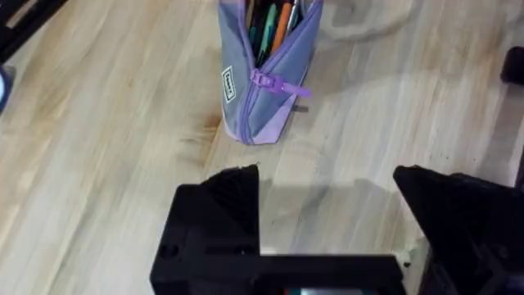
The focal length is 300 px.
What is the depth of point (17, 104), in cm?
44.4
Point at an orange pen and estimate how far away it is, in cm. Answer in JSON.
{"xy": [282, 29], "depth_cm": 36.3}
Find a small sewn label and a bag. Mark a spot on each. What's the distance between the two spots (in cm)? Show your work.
Small sewn label: at (230, 91), depth ≈ 35.1 cm
Bag: at (263, 89), depth ≈ 31.4 cm
Difference across the image ≈ 3.9 cm
Depth difference = 35.1 - 31.4 = 3.7 cm
Straight-line distance = √(difference across the image² + depth difference²) = √(3.9² + 3.7²) = 5.4 cm
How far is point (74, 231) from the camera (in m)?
0.397
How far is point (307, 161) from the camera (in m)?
0.378
